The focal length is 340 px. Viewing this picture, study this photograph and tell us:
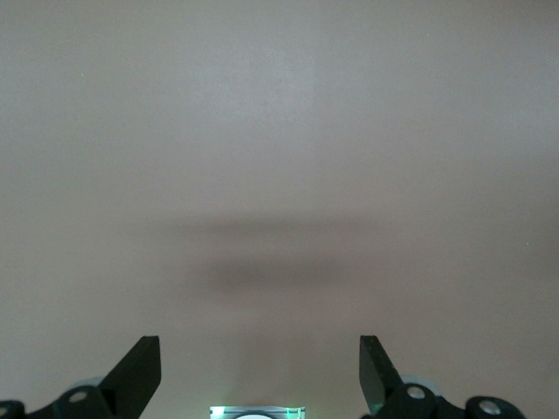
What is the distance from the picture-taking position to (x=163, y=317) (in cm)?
64.1

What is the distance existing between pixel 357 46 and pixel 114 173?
46.2 cm

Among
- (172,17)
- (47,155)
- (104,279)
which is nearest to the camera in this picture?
(172,17)

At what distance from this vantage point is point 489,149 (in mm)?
593

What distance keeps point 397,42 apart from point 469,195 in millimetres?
295

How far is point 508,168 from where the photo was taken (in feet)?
1.972

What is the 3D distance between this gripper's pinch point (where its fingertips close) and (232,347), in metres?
0.541

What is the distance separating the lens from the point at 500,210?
0.617 m

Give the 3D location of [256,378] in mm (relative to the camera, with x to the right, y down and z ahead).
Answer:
(-52, 331, 674)

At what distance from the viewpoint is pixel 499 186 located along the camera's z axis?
0.608 m

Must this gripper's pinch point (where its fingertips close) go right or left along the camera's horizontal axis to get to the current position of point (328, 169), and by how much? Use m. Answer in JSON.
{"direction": "right", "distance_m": 0.092}

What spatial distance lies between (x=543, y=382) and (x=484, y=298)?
0.242m

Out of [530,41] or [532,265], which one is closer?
[530,41]

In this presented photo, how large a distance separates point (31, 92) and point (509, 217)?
33.91 inches

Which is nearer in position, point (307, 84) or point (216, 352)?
point (307, 84)

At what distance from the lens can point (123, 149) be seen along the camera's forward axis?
1.887 feet

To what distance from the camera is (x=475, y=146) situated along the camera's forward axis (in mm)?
591

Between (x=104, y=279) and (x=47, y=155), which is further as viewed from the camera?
(x=104, y=279)

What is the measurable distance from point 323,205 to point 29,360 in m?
0.640

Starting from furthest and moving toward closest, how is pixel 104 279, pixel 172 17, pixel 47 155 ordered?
pixel 104 279 → pixel 47 155 → pixel 172 17

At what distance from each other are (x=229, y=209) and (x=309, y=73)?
0.880ft

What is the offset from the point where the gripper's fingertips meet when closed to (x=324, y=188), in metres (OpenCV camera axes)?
(0.085, -0.105, 0.435)

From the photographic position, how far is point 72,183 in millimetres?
584

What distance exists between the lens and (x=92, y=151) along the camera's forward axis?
574 mm

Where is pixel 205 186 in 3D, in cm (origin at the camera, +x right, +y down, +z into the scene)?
(-13.4, -4.7, 59.2)

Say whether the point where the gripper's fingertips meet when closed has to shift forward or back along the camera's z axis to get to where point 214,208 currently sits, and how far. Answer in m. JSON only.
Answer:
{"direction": "forward", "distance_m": 0.436}

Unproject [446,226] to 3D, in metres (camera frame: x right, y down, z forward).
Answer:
(0.303, 0.024, 0.620)
